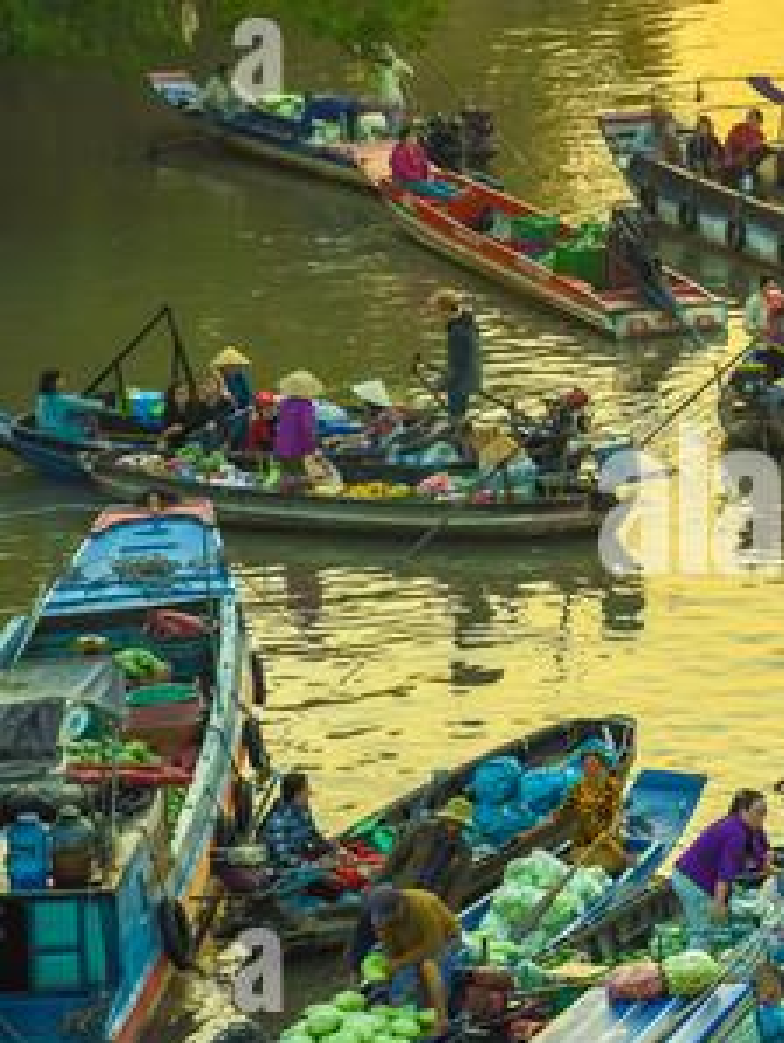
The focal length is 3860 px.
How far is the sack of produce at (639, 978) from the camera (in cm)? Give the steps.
Edges: (605, 981), (665, 981)
Actual size ≈ 35.8 cm
Size in pixels = 665 − 605 = 60 px
Distance from the camera = focal length × actual size / size in pixels = 3860 × 35.8 / 60 = 2303.1 cm
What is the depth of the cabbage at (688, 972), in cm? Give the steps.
Edges: (662, 972), (722, 972)
Actual size ≈ 36.1 cm
Size in pixels = 722 − 662 = 60 px
Distance from the camera = focal length × actual size / size in pixels = 3860 × 36.1 / 60 = 2322.4 cm
